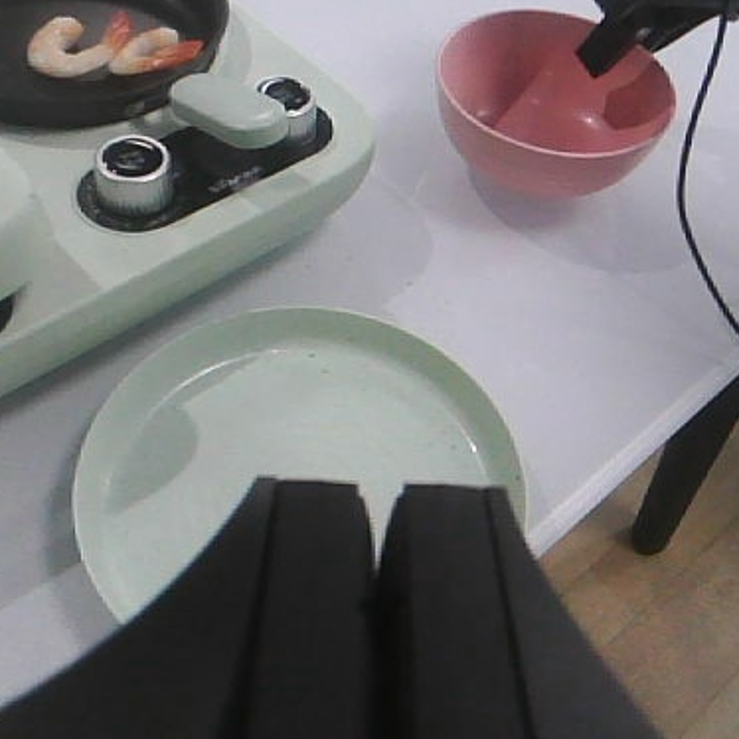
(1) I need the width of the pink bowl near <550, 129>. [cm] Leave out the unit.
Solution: 12.6
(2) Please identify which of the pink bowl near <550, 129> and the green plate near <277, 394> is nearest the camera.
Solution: green plate
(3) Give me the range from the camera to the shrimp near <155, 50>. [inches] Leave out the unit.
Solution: 19.5
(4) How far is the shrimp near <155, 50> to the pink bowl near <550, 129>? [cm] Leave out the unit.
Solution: 23.6
